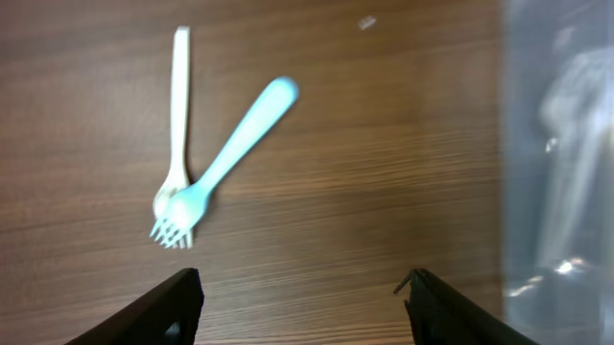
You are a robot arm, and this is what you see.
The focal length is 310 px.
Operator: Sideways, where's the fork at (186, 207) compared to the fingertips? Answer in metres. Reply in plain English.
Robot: The lateral shift required before the jaws line up with the fork at (186, 207) is 0.088 m to the left.
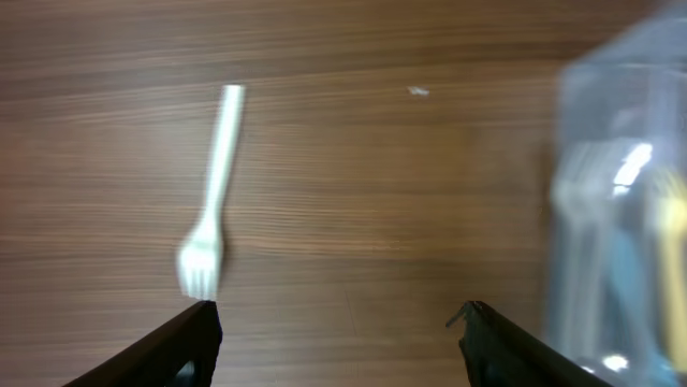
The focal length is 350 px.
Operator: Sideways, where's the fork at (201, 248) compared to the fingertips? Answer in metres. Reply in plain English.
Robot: The lateral shift required before the jaws line up with the fork at (201, 248) is 0.111 m to the left.
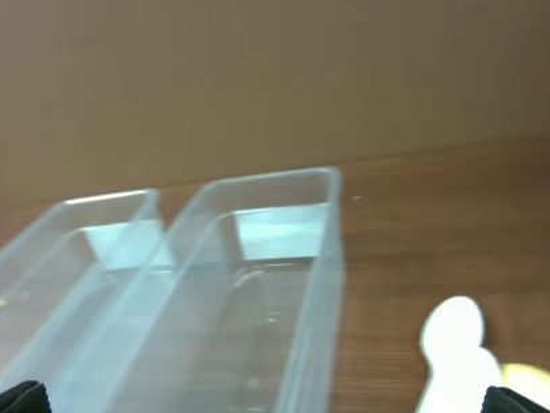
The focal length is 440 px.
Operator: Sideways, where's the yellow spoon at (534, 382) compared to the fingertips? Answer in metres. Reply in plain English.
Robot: The lateral shift required before the jaws line up with the yellow spoon at (534, 382) is 0.166 m to the right.
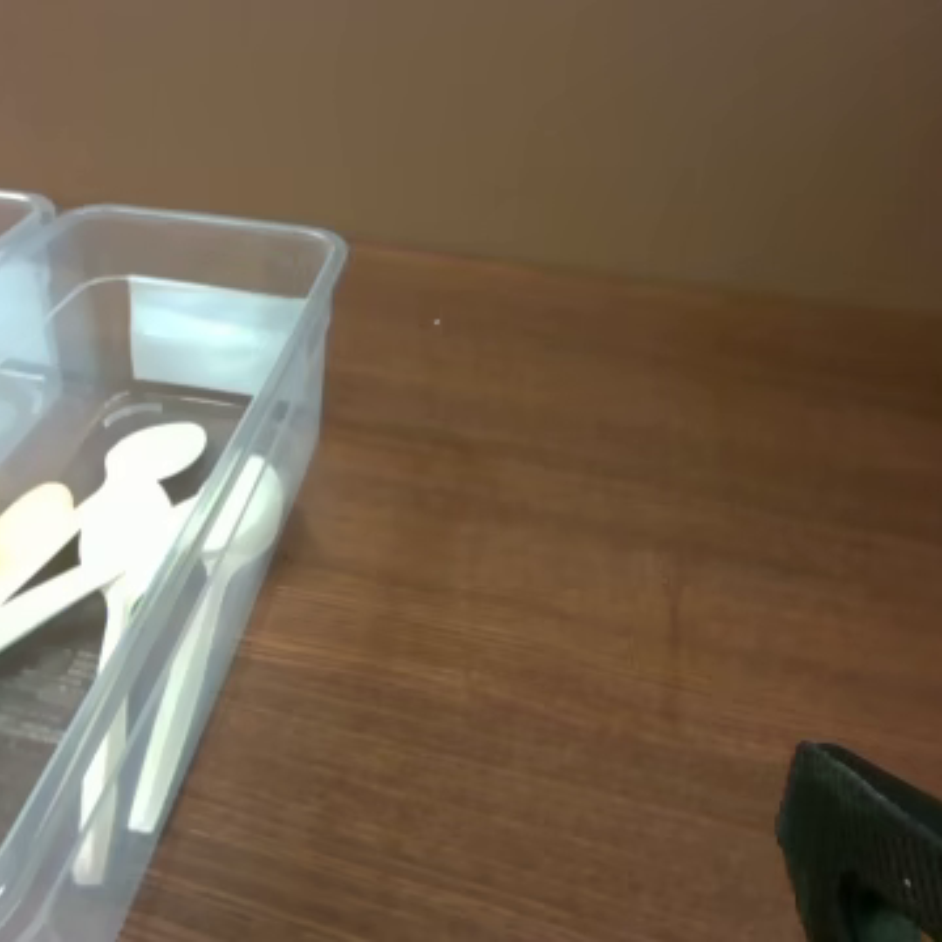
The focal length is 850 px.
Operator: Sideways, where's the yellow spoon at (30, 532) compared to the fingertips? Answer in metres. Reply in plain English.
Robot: The lateral shift required before the jaws line up with the yellow spoon at (30, 532) is 0.135 m to the left.
